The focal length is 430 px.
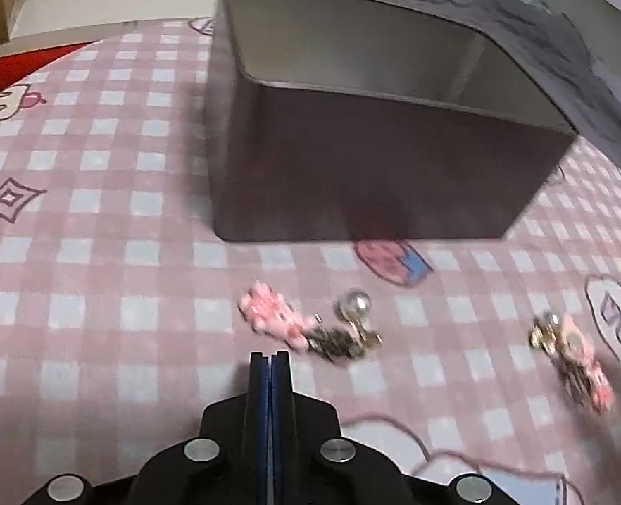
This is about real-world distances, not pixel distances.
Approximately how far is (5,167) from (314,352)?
0.145 m

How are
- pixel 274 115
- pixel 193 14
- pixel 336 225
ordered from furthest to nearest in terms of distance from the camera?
pixel 193 14 → pixel 336 225 → pixel 274 115

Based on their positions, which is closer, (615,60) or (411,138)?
(411,138)

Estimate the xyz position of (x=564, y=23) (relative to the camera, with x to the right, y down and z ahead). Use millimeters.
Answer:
(999, -867, 1298)

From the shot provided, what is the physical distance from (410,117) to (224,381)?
97 mm

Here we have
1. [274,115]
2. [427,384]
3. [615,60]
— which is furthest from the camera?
[615,60]

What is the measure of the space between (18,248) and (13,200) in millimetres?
25

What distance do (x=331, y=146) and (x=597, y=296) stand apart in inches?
6.75

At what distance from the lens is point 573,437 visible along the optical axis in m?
0.140

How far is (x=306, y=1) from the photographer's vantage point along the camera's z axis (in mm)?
173

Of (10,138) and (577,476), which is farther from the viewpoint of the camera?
(10,138)

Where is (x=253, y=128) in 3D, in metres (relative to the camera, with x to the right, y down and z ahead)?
(-0.015, -0.035, 0.118)

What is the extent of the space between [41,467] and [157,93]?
6.99 inches

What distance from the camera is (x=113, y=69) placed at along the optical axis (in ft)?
0.675

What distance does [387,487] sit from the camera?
6.8 centimetres

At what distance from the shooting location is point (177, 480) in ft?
0.216

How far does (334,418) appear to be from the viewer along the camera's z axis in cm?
9.1

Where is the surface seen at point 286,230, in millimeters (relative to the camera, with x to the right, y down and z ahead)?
(-8, -8, 158)

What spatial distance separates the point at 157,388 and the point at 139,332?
0.064 ft

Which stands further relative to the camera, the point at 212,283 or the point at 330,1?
the point at 330,1

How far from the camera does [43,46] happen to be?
0.798 metres

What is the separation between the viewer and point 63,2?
902mm

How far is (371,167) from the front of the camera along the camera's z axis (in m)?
0.141
